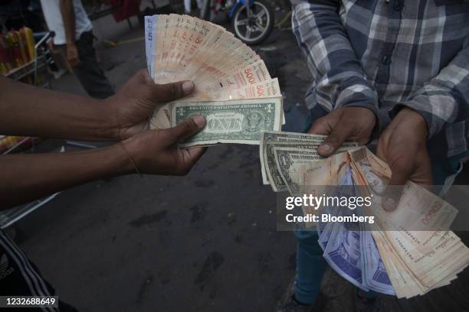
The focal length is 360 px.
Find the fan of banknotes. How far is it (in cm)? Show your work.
Pixel: (214, 80)
Edges: (145, 17), (278, 129)
Apparent size = sqrt((278 - 145)^2 + (129 - 17)^2) = 174 px
Real size ≈ 21.5 cm
Depth = focal length * real size / apparent size = 360 * 21.5 / 174 = 44.5 cm
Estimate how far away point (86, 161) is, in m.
0.38
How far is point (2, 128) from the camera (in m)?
0.40
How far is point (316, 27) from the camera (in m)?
0.45
